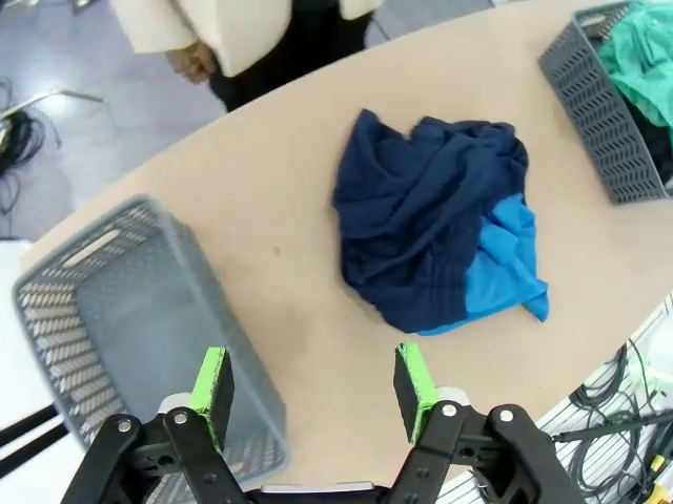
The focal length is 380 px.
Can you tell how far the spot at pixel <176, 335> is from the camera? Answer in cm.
44.7 cm
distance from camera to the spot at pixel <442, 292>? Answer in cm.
35.1 cm
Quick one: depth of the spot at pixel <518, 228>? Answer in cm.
45.7 cm
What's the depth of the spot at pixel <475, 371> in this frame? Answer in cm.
47.3 cm
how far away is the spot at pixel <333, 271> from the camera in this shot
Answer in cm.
46.7 cm
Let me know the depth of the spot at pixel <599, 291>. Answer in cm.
49.1 cm
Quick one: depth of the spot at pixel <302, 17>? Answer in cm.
53.3 cm
